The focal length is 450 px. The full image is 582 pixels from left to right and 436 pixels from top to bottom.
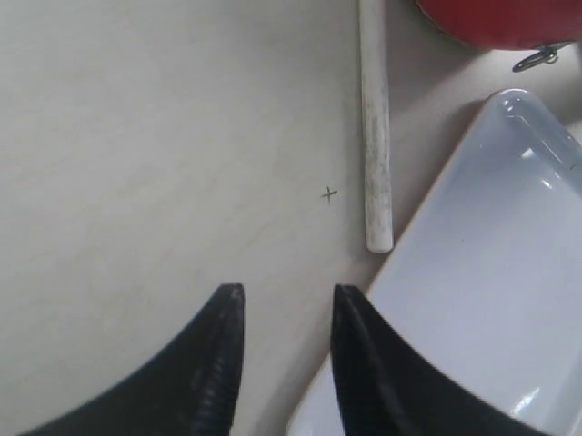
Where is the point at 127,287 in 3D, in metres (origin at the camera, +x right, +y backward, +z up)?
(-0.074, -0.207, -0.041)

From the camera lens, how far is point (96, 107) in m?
0.20

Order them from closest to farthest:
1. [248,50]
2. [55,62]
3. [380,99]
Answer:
[55,62] < [248,50] < [380,99]

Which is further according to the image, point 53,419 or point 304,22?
point 304,22

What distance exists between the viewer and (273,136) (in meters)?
0.23

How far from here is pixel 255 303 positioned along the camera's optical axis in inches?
9.01

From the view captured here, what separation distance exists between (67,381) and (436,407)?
0.19 meters

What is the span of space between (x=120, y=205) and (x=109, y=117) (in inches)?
1.57

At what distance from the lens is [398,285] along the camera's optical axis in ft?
0.84

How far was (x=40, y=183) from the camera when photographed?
19.3 centimetres

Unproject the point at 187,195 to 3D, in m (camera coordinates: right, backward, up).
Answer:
(-0.049, -0.215, 0.001)

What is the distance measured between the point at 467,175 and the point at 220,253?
0.16m

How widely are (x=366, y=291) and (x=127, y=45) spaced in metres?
0.17

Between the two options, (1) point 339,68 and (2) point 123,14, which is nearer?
(2) point 123,14

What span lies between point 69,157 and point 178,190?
0.05m

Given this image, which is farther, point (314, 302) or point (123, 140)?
point (314, 302)

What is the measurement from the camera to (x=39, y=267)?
0.637 feet

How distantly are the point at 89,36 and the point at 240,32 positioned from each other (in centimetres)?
6.9

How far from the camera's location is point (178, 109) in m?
0.21

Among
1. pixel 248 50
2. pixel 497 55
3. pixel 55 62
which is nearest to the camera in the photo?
pixel 55 62

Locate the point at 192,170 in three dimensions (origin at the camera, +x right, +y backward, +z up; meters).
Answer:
(-0.047, -0.216, 0.013)

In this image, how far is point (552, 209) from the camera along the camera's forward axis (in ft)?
0.98

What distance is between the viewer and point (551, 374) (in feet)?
1.00
